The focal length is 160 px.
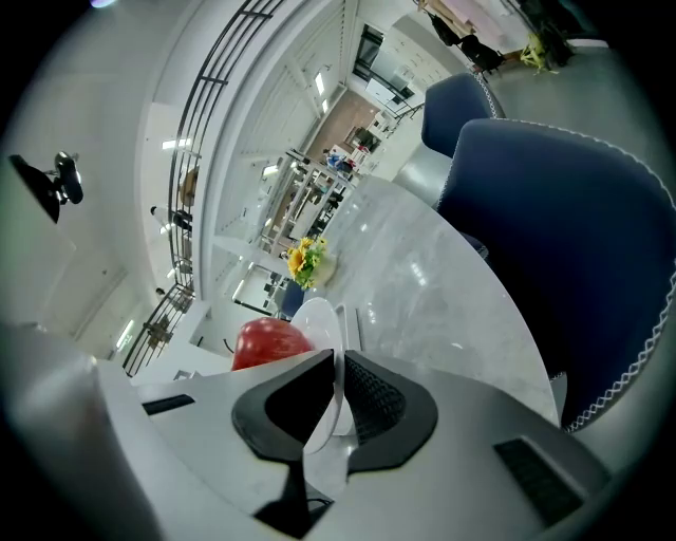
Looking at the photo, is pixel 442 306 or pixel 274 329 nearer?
pixel 274 329

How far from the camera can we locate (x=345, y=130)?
4384 millimetres

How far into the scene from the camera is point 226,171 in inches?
76.98

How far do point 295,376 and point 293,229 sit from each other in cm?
296.7

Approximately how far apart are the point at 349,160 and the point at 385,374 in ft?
16.958

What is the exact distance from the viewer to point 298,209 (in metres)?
2.754

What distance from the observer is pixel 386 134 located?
4.181 meters

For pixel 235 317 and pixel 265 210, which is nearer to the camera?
pixel 265 210

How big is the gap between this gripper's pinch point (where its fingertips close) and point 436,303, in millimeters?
164

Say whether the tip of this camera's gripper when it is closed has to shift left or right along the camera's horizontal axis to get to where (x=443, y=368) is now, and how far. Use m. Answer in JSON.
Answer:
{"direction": "right", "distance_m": 0.125}

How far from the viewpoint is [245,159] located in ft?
7.745

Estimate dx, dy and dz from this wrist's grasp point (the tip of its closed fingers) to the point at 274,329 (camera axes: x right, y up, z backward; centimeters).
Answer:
(-4.7, 0.8, -1.6)

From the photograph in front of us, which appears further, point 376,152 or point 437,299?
point 376,152

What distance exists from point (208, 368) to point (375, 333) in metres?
3.204

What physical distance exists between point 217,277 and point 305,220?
3.174 meters

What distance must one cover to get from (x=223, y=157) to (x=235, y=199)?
115.6 centimetres

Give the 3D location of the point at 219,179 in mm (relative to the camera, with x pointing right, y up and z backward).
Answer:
(-1935, 1533, -1992)

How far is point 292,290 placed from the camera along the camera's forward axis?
987mm

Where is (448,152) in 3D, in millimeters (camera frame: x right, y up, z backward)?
(411, 460, -448)

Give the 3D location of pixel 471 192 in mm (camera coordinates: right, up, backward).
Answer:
(216, 133, -201)

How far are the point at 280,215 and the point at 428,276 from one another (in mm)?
3146

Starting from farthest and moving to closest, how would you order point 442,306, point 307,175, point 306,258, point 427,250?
point 307,175, point 306,258, point 427,250, point 442,306

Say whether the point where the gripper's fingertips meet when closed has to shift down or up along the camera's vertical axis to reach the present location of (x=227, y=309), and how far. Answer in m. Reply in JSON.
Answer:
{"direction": "down", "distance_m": 1.111}

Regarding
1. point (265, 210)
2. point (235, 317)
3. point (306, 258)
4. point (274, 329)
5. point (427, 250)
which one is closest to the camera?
point (274, 329)

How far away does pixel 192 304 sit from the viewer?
139.30 inches

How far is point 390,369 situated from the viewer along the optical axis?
0.076 m

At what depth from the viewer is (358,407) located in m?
0.084
